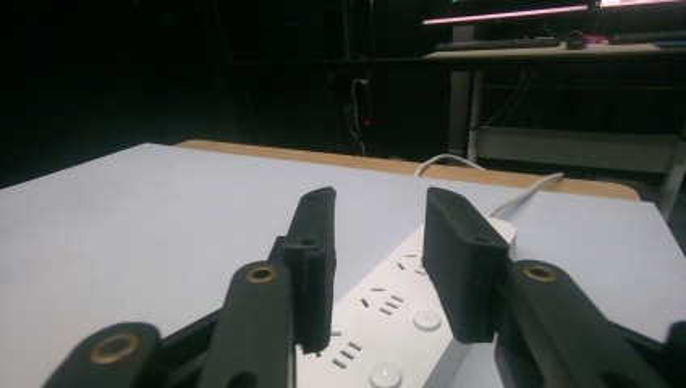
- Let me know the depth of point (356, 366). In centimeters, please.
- 16.8 cm
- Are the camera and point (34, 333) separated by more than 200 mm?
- yep
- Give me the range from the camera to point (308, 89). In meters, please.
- 1.687 m
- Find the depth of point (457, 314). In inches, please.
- 3.2 in
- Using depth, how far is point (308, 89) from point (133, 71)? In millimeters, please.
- 737 mm
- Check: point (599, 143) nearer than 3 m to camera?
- yep
